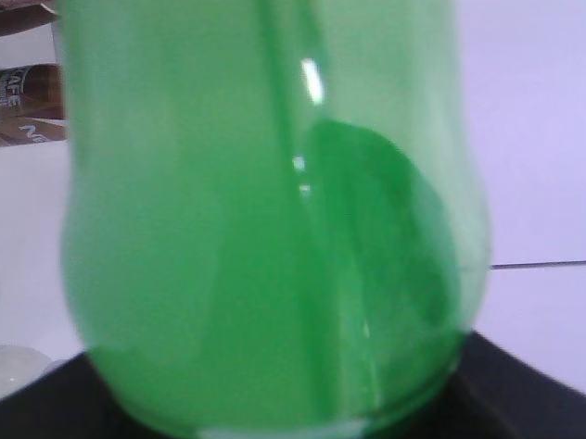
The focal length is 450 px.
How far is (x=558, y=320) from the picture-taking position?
0.440m

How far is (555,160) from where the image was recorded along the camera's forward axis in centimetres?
41.4

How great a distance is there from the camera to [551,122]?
0.408 meters

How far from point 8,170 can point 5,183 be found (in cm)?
1.1

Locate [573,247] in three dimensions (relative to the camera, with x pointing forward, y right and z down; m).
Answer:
(0.426, 0.260, 0.026)

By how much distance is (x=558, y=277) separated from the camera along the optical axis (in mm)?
432

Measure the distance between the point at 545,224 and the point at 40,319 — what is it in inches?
17.27

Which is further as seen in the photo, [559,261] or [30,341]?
[559,261]

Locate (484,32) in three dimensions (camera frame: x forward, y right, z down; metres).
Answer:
(0.402, 0.170, -0.166)

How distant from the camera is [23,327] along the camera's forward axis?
0.338 meters

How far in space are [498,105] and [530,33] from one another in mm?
65

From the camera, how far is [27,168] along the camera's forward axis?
0.351m

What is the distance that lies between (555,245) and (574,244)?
0.016m

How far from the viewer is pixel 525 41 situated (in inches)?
15.65

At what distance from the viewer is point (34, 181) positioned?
0.356m

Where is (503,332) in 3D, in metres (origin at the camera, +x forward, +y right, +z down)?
(0.449, 0.205, 0.109)

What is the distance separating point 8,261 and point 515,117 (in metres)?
0.432

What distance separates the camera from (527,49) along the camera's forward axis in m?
0.399

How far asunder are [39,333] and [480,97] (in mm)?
418
